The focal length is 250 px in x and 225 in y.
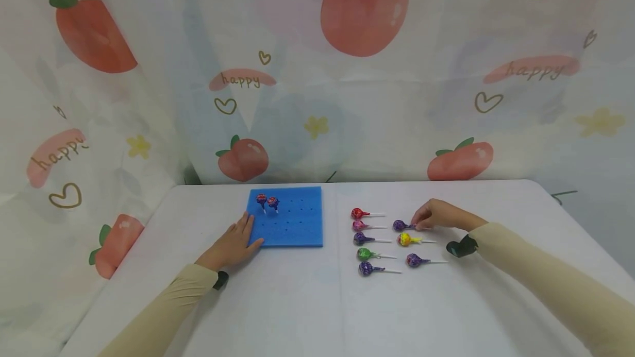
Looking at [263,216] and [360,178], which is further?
[360,178]

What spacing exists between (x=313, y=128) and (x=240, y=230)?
325 mm

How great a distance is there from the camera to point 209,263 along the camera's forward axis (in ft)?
1.419

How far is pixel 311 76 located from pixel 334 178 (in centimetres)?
33.6

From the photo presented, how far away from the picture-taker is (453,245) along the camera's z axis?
1.601 ft

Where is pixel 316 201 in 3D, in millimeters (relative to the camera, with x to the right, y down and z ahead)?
(-4, 66, 631)

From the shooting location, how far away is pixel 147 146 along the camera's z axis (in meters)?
0.631

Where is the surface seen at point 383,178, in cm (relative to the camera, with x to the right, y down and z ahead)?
(19.1, 0.0, 74.0)

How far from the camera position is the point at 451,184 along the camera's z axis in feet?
2.273

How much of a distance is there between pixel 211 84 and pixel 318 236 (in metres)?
0.471

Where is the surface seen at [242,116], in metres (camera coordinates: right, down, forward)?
(-0.202, -0.182, 0.653)

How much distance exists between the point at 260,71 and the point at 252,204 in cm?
34.8

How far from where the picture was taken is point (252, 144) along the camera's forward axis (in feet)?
2.345

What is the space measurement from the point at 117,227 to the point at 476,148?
86.3cm

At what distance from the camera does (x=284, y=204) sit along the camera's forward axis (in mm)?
619

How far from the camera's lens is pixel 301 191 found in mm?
666

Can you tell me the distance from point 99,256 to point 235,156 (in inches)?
15.77

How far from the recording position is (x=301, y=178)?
78.6cm

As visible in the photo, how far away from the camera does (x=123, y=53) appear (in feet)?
1.798

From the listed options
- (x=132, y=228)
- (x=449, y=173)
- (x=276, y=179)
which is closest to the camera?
(x=132, y=228)

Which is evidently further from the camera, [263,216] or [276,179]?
[276,179]

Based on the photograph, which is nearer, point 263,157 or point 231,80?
point 231,80

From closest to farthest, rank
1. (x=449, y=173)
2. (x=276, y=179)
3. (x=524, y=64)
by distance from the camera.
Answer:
(x=524, y=64) → (x=449, y=173) → (x=276, y=179)
